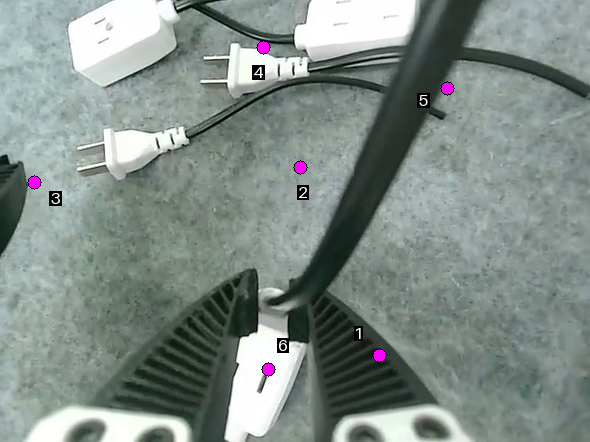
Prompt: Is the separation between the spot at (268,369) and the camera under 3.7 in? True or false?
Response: False

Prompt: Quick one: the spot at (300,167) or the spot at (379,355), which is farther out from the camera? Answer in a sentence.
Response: Checking the spot at (379,355) against the spot at (300,167), the farther from the camera turns out to be the spot at (300,167).

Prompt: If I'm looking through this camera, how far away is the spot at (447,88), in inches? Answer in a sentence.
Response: The distance from the camera to the spot at (447,88) is 7.6 in.

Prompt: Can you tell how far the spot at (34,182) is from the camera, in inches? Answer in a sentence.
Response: The spot at (34,182) is at a depth of 9.0 in.

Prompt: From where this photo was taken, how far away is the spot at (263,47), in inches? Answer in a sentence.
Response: The z-distance from the camera to the spot at (263,47) is 8.9 in.

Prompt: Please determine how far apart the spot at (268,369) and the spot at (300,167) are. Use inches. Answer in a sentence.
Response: Measured point to point, the spot at (268,369) and the spot at (300,167) are 3.6 in apart.

